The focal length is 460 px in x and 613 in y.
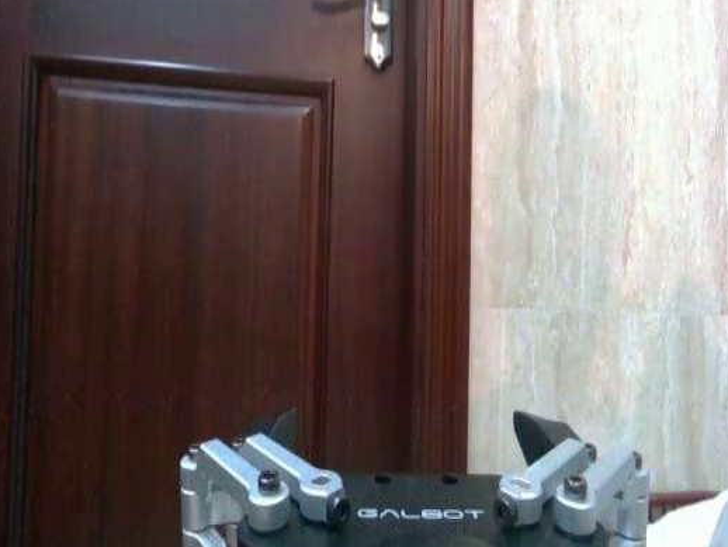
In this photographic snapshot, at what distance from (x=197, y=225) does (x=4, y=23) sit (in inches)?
13.28

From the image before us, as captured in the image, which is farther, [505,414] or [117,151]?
[117,151]

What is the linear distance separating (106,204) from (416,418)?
1.653 ft

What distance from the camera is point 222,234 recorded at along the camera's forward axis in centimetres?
70.3

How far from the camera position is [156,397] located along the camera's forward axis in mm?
688

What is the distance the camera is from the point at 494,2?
2.148 feet

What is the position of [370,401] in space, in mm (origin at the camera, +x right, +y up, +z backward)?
(11, -151, -725)

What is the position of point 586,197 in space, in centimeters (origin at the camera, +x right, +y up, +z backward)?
(32.7, 8.3, -66.0)

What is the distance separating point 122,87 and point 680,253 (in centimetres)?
85.3

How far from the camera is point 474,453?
2.069ft

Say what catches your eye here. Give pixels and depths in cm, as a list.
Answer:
- door (180, 238): 69.5 cm

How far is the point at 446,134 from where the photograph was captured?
2.045 feet

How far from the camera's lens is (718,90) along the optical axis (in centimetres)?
68.7

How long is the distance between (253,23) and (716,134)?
725 mm

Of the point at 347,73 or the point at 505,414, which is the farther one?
the point at 347,73

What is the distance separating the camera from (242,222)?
0.706 m

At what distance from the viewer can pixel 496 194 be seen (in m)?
0.645
